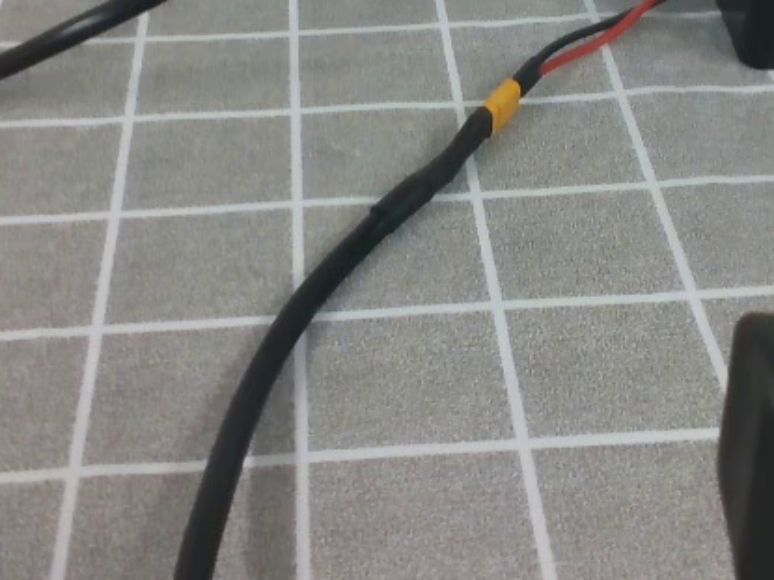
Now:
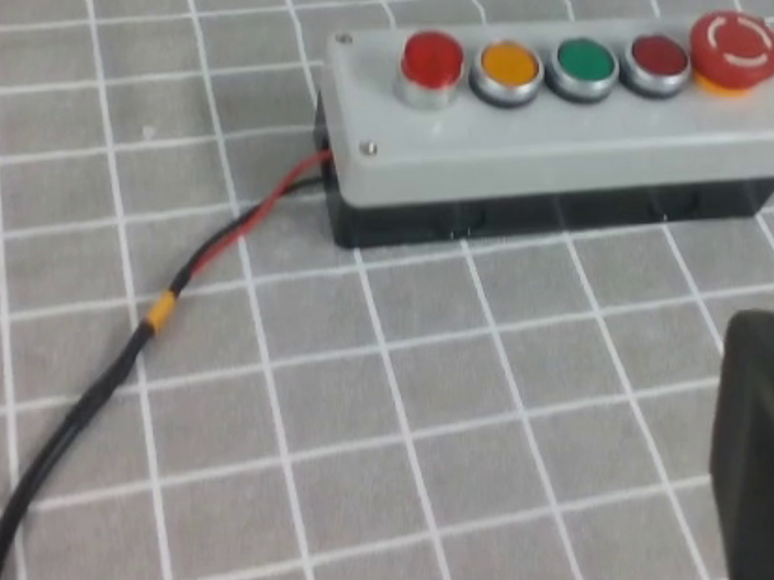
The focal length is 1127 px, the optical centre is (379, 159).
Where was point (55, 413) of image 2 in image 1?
[356, 211]
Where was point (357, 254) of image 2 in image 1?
[773, 74]
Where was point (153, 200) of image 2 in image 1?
[486, 8]
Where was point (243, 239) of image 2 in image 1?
[608, 49]
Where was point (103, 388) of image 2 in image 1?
[426, 181]
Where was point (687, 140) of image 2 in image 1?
out of view
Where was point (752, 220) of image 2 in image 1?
out of view
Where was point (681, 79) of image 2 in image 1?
out of view
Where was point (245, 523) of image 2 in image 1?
[636, 365]
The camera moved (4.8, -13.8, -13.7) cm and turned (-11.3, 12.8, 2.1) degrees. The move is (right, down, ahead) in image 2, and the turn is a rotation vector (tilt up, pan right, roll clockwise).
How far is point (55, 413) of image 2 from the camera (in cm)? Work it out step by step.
Same point in image 1: (356, 211)
Lens distortion: small
Without the rotation = (356, 211) rotated by (11.3, -12.8, -2.1) degrees = (94, -10)
Shift in y = -10 - 413 = -423 px
Pixels from centre = -10 - 159 = -169 px
Depth = (focal length * move down - pixels from centre * move ahead) / shift = (1127 * (-13.8) - (-169) * (-13.7)) / (-423) = (-15552.6 - 2315.3) / (-423) = -17867.9 / (-423) = 42.2 cm
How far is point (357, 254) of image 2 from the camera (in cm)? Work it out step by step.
Same point in image 1: (773, 74)
Lens distortion: small
Without the rotation = (773, 74) rotated by (11.3, -12.8, -2.1) degrees = (508, -156)
Shift in y = -156 - 254 = -410 px
Pixels from centre = -156 - 159 = -315 px
Depth = (focal length * move down - pixels from centre * move ahead) / shift = (1127 * (-13.8) - (-315) * (-13.7)) / (-410) = (-15552.6 - 4315.5) / (-410) = -19868.1 / (-410) = 48.5 cm
